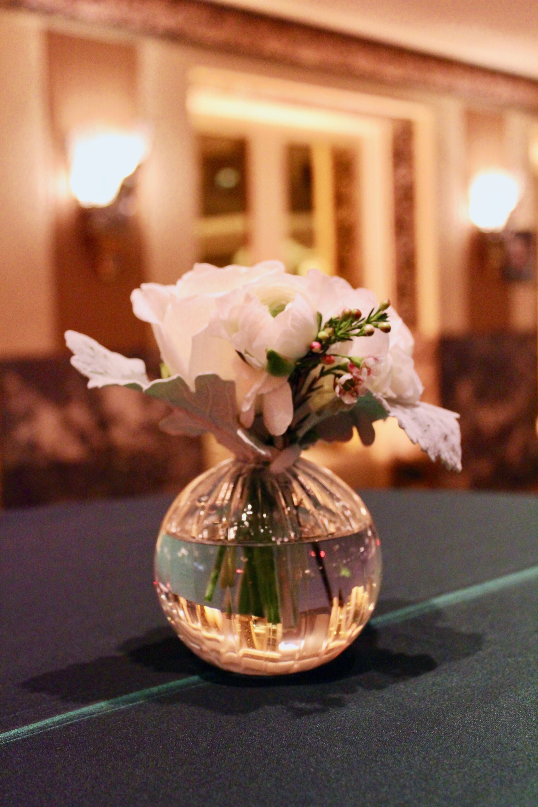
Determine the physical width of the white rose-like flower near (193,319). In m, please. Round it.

0.06 m

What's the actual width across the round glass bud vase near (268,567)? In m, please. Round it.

0.10 m

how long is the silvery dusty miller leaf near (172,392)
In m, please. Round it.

0.10 m

